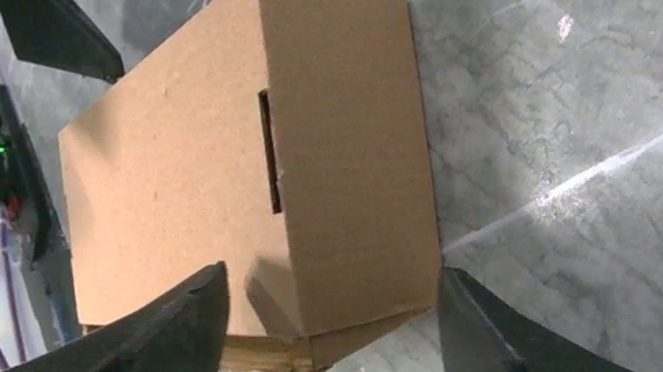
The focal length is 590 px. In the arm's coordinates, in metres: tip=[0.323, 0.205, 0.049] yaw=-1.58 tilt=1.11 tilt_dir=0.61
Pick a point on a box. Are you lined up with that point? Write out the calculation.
Box: at (247, 160)
Where the gripper would land if lowered straight down: (334, 280)
Offset right in the image: about -0.015 m
Offset up in the image: about 0.030 m
Image right, in the arm's axes = (cos(yaw), sin(yaw)) = (cos(-1.58), sin(-1.58)) = (-0.009, -1.000)
Image up, in the arm's axes = (-sin(yaw), cos(yaw)) = (1.000, -0.009)
Move = offset right * image right + offset up * image up = -0.015 * (-0.009, -1.000) + 0.030 * (1.000, -0.009) = (0.030, 0.015) m
Target = tip + move = (0.323, 0.205) + (0.030, 0.015) = (0.353, 0.220) m
Distance to move = sqrt(0.030^2 + 0.015^2) = 0.034 m
Lined up (within 0.02 m)? 0.034 >= 0.02, so no
